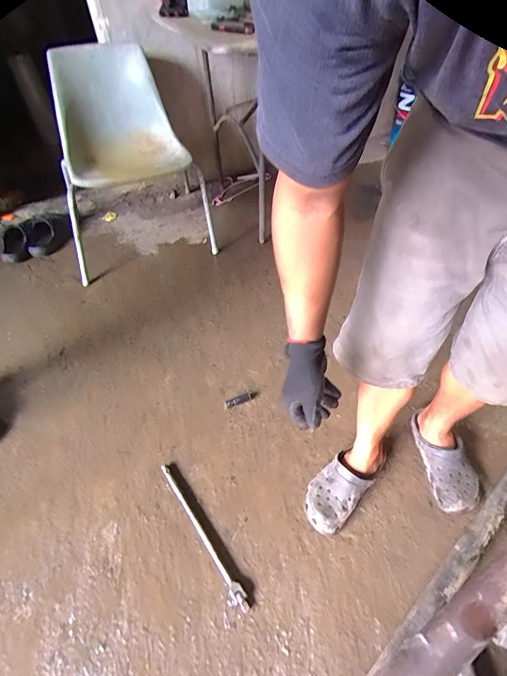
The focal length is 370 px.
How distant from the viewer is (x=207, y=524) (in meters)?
0.867

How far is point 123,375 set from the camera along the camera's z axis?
117.9 centimetres

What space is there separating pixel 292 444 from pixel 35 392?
0.816 m

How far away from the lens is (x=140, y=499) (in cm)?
91.0

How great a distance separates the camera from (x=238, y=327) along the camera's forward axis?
1.304 m

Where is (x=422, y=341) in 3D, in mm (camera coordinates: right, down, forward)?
(269, 6, 586)

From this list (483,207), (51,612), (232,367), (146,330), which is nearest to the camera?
(483,207)

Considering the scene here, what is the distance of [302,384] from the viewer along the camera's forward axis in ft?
1.800

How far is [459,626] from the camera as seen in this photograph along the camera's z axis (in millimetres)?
283

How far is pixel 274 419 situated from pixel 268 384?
122 mm

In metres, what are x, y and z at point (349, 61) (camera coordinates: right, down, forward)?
(0.064, -0.183, 0.243)

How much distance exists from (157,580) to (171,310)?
0.880 metres

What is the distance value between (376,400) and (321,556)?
0.374 m

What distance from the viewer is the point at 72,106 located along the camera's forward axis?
4.811ft

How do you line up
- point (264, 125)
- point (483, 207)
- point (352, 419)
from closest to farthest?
point (264, 125) < point (483, 207) < point (352, 419)

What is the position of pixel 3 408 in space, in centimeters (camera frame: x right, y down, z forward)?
(-76.3, 21.5, 111.9)

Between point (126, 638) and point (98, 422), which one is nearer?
point (126, 638)

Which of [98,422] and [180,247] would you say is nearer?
[98,422]

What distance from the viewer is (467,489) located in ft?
2.788

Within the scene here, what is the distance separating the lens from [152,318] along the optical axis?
1.372 metres

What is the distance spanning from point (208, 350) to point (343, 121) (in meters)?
1.000

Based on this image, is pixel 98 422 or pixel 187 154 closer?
pixel 98 422

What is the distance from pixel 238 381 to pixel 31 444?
0.605 meters
